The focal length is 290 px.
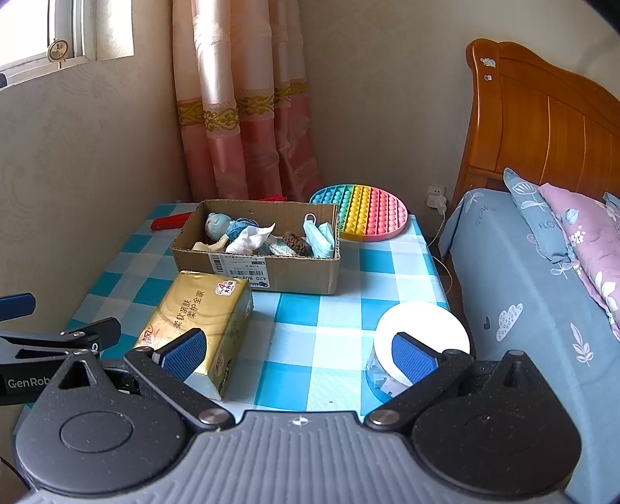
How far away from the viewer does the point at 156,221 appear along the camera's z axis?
1.733ft

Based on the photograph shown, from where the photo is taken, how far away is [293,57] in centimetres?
78.2

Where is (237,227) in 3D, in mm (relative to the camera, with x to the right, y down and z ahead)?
(-99, -59, 430)

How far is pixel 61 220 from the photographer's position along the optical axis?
31.8 cm

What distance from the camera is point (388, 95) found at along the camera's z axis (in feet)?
3.096

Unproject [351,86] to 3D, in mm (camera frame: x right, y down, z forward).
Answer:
(190, -694, 942)

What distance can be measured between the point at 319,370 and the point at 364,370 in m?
0.051

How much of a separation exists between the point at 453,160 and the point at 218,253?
3.716ft

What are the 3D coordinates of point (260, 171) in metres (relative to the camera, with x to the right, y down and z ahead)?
(-0.107, -0.243, 0.701)

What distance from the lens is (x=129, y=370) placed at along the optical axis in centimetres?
7.3

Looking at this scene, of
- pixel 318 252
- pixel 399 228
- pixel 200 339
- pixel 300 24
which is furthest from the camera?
pixel 300 24

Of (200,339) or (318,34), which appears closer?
(200,339)

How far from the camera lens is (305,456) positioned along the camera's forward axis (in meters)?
0.043

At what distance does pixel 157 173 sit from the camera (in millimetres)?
577

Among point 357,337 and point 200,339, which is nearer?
point 200,339

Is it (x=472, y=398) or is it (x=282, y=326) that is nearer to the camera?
(x=472, y=398)

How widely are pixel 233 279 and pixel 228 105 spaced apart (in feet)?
1.283

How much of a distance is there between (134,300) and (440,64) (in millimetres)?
1220

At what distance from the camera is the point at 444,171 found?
1111 millimetres

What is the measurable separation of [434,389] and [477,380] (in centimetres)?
2.1

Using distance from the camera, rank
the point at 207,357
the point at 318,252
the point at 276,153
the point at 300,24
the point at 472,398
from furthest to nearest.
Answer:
the point at 300,24 → the point at 276,153 → the point at 318,252 → the point at 207,357 → the point at 472,398

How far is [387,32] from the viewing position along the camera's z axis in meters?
0.773
